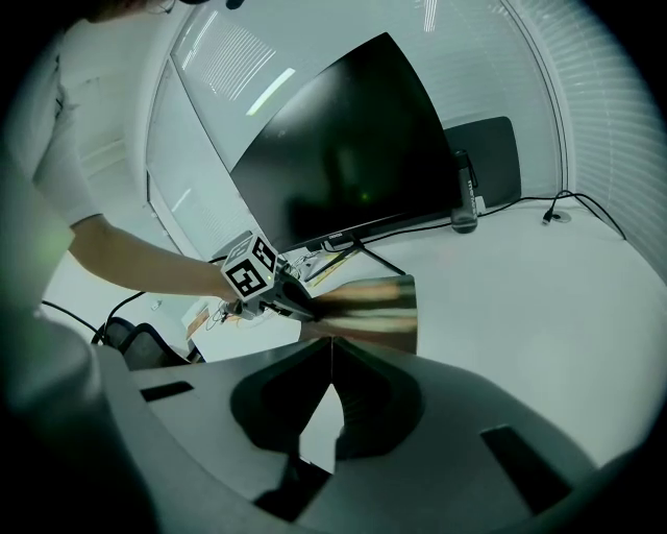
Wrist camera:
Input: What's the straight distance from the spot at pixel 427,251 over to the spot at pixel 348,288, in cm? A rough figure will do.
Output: 22
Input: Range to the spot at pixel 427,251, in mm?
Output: 367
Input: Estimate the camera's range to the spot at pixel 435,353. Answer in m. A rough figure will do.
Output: 0.18
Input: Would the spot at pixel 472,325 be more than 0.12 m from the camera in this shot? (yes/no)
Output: Yes.
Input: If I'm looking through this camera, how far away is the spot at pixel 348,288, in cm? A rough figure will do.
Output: 39
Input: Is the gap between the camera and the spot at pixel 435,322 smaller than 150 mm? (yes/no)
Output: No.
